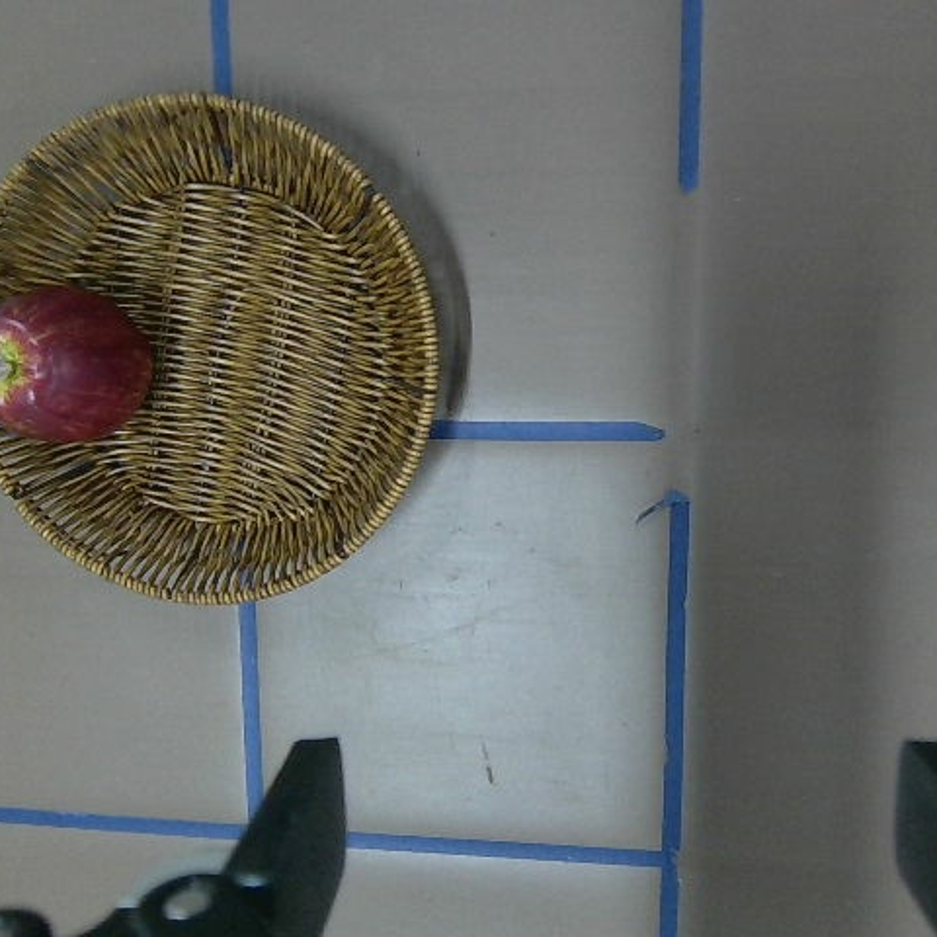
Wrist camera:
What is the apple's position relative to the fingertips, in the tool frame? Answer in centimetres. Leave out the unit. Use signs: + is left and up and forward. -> 23.8, 3.0, 26.5
